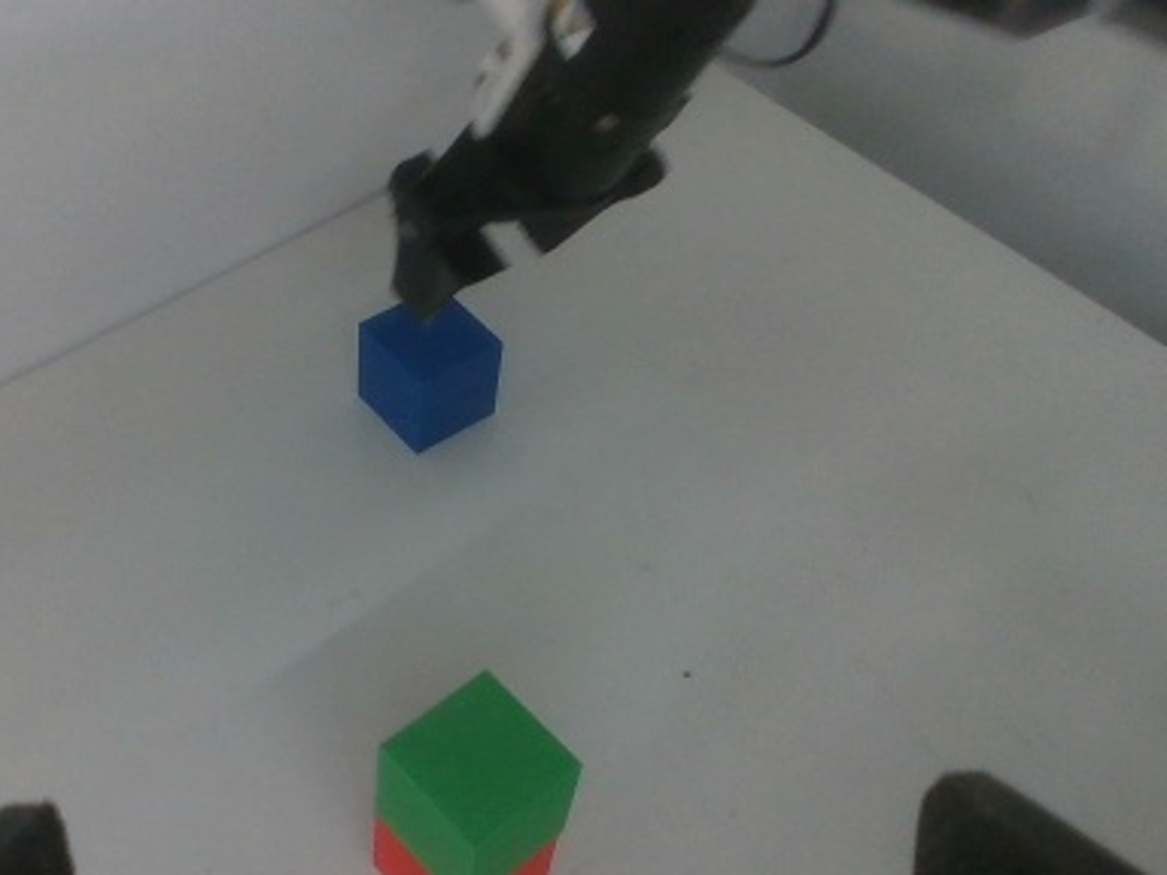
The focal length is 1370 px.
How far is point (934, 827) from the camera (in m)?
0.112
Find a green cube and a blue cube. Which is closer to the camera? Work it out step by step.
Green cube: at (475, 770), depth ≈ 48.0 cm
Blue cube: at (430, 363), depth ≈ 68.2 cm
Depths: 48.0 < 68.2
Closer: green cube
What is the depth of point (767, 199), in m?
0.852
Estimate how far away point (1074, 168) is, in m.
0.918
